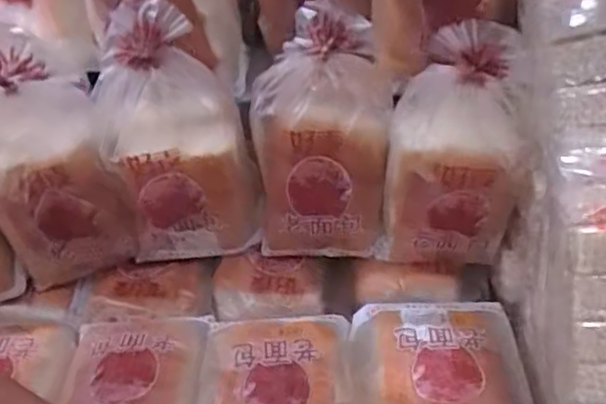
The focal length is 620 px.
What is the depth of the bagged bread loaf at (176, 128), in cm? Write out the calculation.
Edges: (133, 0), (205, 257)
Actual span ~ 28.1 cm
Apparent span = sqrt((205 - 133)**2 + (257 - 0)**2) = 267 px
Distance = focal length * actual span / apparent span = 620 * 28.1 / 267 = 65.3 cm
